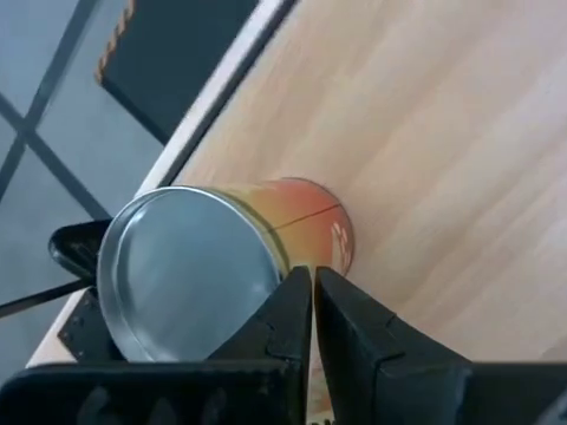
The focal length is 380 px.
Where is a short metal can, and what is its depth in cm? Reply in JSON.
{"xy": [204, 246], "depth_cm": 12.8}
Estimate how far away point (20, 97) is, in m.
1.437
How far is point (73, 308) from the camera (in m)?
0.318
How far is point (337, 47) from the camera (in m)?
0.188
